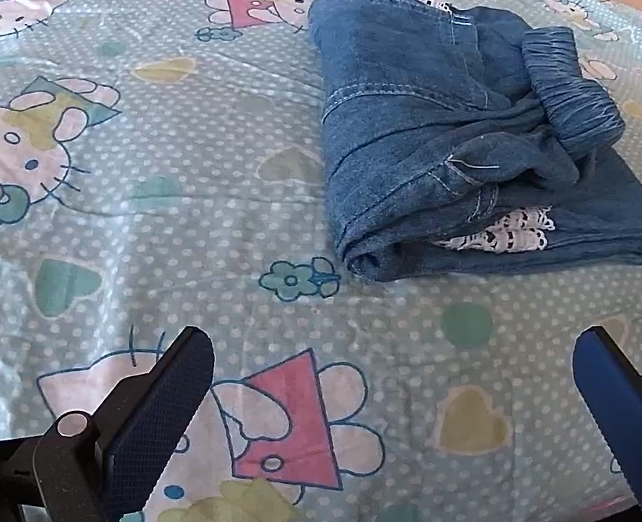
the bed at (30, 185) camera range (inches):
6.6
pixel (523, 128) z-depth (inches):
6.5
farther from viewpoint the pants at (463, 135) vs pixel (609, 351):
pants at (463, 135)
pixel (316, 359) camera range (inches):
6.1
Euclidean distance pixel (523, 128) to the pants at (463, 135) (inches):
1.7
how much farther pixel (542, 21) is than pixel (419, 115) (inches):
7.8
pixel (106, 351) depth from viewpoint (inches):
5.7
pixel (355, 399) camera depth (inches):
5.9
